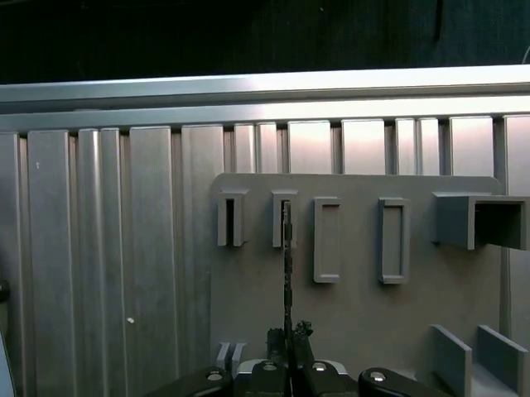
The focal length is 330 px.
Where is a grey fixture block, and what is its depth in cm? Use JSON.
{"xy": [394, 210], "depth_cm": 22.5}
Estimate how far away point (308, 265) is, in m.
0.24
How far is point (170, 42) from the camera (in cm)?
107.9
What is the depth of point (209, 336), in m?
0.25
